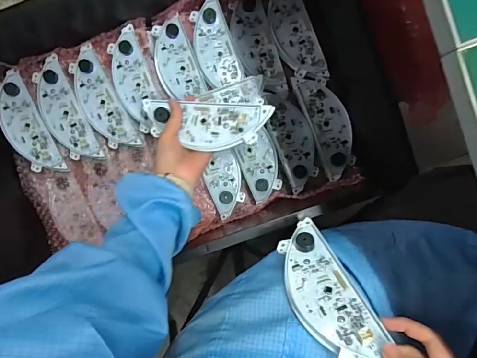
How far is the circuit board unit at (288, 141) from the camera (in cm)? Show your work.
Edge pixels: (275, 102), (307, 182)
Actual size ≈ 14.3 cm
Apparent size = √((307 - 275)² + (182 - 102)²) = 86 px
Focal length ≈ 370 px
Depth = focal length × actual size / apparent size = 370 × 14.3 / 86 = 61.5 cm
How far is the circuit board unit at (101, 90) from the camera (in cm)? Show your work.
Edge pixels: (81, 46), (140, 146)
Actual size ≈ 19.1 cm
Apparent size = √((140 - 81)² + (146 - 46)²) = 116 px
Depth = focal length × actual size / apparent size = 370 × 19.1 / 116 = 60.9 cm
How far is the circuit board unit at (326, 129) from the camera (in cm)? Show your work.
Edge pixels: (298, 77), (337, 180)
Actual size ≈ 18.0 cm
Apparent size = √((337 - 298)² + (180 - 77)²) = 110 px
Depth = focal length × actual size / apparent size = 370 × 18.0 / 110 = 60.5 cm
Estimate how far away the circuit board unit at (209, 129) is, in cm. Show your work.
Edge pixels: (143, 108), (274, 112)
Actual size ≈ 18.2 cm
Apparent size = √((274 - 143)² + (112 - 108)²) = 131 px
Depth = focal length × actual size / apparent size = 370 × 18.2 / 131 = 51.4 cm
